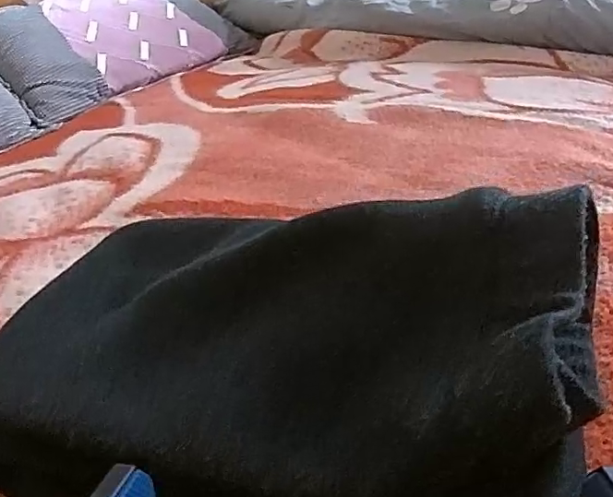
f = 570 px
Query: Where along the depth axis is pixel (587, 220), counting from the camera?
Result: Approx. 0.168 metres
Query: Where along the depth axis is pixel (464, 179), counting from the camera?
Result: Approx. 0.436 metres
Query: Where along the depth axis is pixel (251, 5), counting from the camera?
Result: Approx. 1.283 metres
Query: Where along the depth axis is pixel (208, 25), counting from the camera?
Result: Approx. 1.242 metres
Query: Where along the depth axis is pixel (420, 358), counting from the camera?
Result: Approx. 0.152 metres
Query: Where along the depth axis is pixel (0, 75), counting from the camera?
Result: Approx. 0.915 metres
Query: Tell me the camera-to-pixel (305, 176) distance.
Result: Approx. 0.487 metres
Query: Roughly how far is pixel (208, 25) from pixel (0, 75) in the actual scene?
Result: Approx. 0.506 metres
